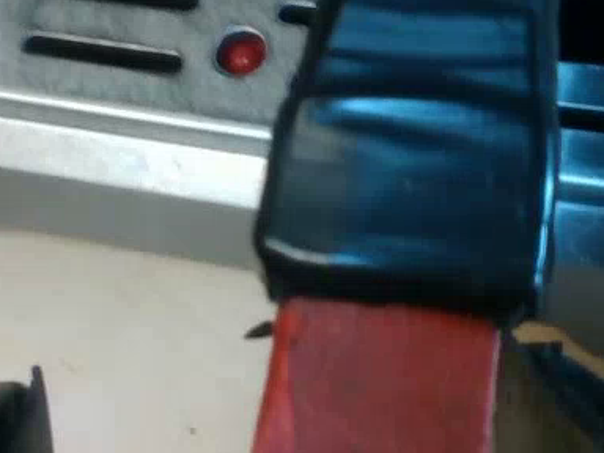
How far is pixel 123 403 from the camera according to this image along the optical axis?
9.38 inches

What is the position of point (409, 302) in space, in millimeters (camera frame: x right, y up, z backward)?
(10, -7, -90)

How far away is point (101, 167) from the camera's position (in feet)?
0.65

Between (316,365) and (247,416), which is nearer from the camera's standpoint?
(316,365)

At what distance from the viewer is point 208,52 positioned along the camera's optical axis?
8.07 inches

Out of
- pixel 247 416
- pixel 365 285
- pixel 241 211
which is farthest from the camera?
pixel 247 416

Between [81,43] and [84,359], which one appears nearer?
[81,43]

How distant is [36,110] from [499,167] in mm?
137

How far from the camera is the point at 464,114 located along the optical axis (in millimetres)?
94

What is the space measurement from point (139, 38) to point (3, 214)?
54 mm

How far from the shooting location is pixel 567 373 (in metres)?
0.10

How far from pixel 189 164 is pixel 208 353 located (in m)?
0.06

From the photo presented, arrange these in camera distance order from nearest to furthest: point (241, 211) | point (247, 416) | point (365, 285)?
point (365, 285), point (241, 211), point (247, 416)

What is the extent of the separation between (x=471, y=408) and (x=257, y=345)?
0.16 meters

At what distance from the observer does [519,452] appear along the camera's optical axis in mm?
110

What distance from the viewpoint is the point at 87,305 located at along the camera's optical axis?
0.814 feet

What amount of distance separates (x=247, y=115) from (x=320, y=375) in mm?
116

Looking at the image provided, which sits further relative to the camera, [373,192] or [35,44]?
[35,44]

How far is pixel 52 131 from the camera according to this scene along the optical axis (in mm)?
202

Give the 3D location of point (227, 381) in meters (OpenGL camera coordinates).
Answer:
(-0.019, -0.039, -0.238)

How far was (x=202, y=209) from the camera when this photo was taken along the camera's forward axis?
0.656ft

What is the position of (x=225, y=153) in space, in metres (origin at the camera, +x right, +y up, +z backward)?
(-0.016, 0.015, -0.197)
